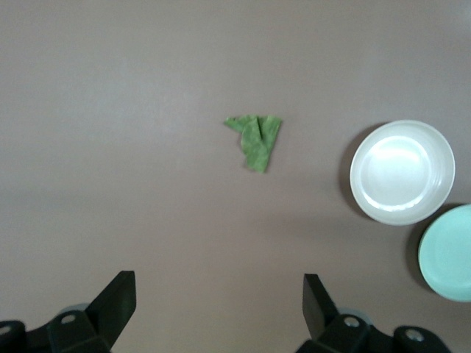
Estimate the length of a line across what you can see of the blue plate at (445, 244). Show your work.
Real span: about 17.2 cm
Edges: (444, 213), (444, 296)
Apparent span = 296 - 213 = 83 px
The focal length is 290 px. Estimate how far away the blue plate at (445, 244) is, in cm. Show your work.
Depth = focal length * real span / apparent span = 290 * 17.2 / 83 = 60.1 cm
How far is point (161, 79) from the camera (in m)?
0.539
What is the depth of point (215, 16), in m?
0.523
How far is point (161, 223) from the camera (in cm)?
57.7
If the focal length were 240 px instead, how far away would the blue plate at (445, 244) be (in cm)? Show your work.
Depth = focal length * real span / apparent span = 240 * 17.2 / 83 = 49.7 cm
